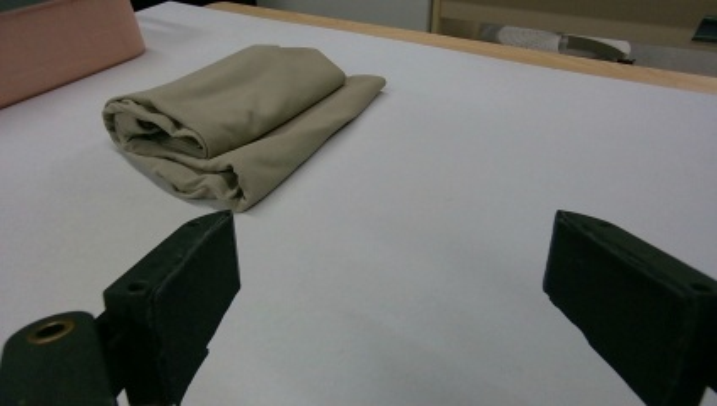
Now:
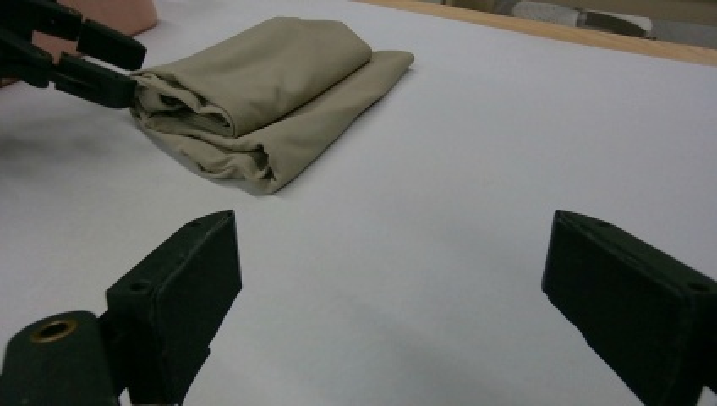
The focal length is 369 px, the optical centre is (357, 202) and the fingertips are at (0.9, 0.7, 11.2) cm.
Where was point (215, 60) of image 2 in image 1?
[192, 86]
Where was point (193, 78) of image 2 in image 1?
[169, 103]
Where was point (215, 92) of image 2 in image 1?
[189, 116]
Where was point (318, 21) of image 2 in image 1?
[295, 48]
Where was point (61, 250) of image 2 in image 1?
[33, 269]
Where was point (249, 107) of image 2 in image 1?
[222, 130]
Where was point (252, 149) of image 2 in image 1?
[223, 170]
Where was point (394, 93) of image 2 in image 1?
[366, 115]
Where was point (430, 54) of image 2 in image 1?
[402, 78]
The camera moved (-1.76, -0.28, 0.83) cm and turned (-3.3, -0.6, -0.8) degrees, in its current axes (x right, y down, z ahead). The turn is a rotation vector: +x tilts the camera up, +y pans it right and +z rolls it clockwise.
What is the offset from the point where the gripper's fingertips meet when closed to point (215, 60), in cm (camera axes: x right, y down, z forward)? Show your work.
Same point in image 1: (192, 86)
Lens distortion: small
With the camera's turn undone = (192, 86) rotated by (3.3, 0.6, 0.8) degrees = (195, 60)
Disparity in x = 195 − 215 = -20 px
Pixels from centre = 195 − 357 = -162 px
Depth = (focal length × move right − pixels from centre × move ahead) ÷ disparity = (369 × (-1.76) − (-162) × 0.83) ÷ (-20) = (-649.44 − (-134.46)) ÷ (-20) = -514.98 ÷ (-20) = 25.7 cm
Right of the camera = (x − centre x) × depth ÷ focal length = (215 − 357) × 25.7 ÷ 369 = -9.9 cm
Down from the camera = (y − centre y) × depth ÷ focal length = (60 − 202) × 25.7 ÷ 369 = -9.9 cm
Offset = (right, down, depth) − fingertips = (-9.9, -9.9, 25.7) − (0.9, 0.7, 11.2) = (-10.8, -10.6, 14.5) cm
Would closing now pinch that exact spot? no
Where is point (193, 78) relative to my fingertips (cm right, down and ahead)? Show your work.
Same point in image 1: (169, 103)
Lens distortion: small
With the camera's turn undone = (169, 103) rotated by (3.3, 0.6, 0.8) degrees = (172, 78)
Disparity in x = 172 − 193 = -21 px
Pixels from centre = 172 − 357 = -185 px
Depth = (focal length × move right − pixels from centre × move ahead) ÷ disparity = (369 × (-1.76) − (-185) × 0.83) ÷ (-21) = (-649.44 − (-153.55)) ÷ (-21) = -495.89 ÷ (-21) = 23.6 cm
Right of the camera = (x − centre x) × depth ÷ focal length = (193 − 357) × 23.6 ÷ 369 = -10.5 cm
Down from the camera = (y − centre y) × depth ÷ focal length = (78 − 202) × 23.6 ÷ 369 = -7.9 cm
Offset = (right, down, depth) − fingertips = (-10.5, -7.9, 23.6) − (0.9, 0.7, 11.2) = (-11.4, -8.6, 12.4) cm
Would closing now pinch that exact spot? no
